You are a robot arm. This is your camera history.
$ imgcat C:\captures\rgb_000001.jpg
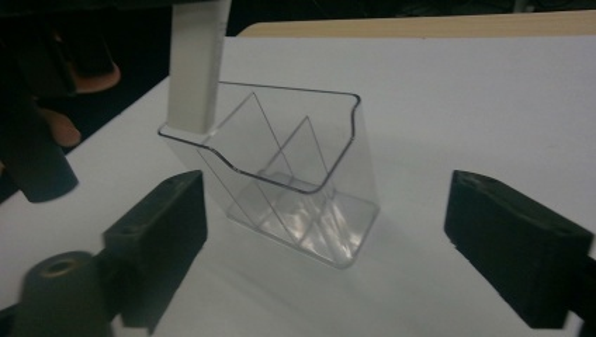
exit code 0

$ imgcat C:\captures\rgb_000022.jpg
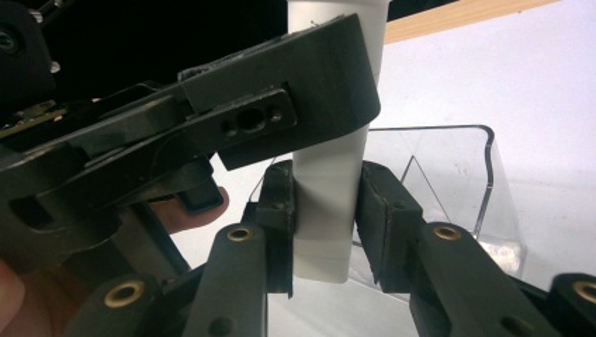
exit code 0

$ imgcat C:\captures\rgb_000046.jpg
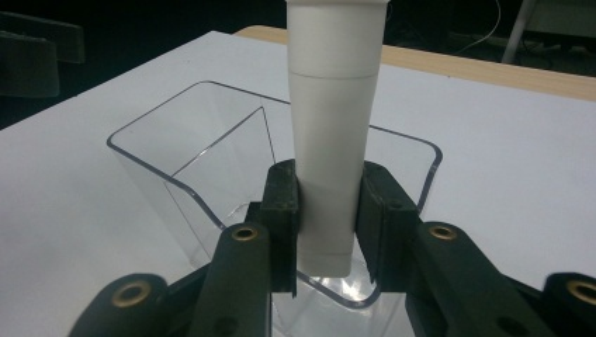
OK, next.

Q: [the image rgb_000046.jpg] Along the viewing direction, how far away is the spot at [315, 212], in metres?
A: 0.089m
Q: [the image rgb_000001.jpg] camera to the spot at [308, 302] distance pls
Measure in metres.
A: 0.199m
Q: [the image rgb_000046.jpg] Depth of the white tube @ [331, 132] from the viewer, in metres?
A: 0.075m
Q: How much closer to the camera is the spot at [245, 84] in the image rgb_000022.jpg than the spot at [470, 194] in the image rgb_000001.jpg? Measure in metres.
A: 0.020m
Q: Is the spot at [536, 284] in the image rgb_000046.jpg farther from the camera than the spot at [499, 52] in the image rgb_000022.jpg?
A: nope
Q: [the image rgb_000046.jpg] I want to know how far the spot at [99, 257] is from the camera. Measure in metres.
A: 0.213m
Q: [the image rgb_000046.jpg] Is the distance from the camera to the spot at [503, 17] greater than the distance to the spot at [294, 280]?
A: yep
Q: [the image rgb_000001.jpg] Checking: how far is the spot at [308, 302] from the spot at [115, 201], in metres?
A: 0.257m
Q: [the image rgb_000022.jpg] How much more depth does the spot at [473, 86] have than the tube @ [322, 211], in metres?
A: 0.186m
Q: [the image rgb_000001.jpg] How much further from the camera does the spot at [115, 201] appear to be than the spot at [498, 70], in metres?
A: 0.048m
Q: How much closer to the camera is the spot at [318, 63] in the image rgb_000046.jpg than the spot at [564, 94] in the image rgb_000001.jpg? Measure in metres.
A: 0.181m
